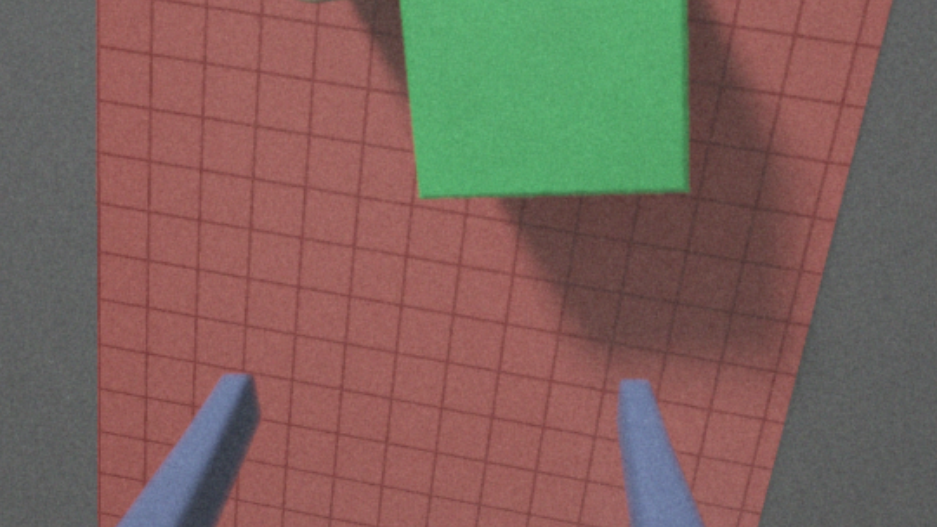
Question: Give the two-axis move, ignoring depth, that centers the gripper on the cube.
Answer: 1.4 cm to the right, 1.7 cm up.

Question: Teleop check — nudging the hand 5.1 cm forward, would it still be short of the cube?
[A] Yes
[B] No
Answer: [A]

Question: How far ahead of the fingertips, along the approach axis, is the spot at pixel (255, 522)?
[A] 5.3 cm
[B] 10.3 cm
Answer: [B]

Question: What's the left-right separation from the fingertips to the spot at pixel (255, 522)?
[A] 7.6 cm to the left
[B] 7.6 cm to the right
Answer: [A]

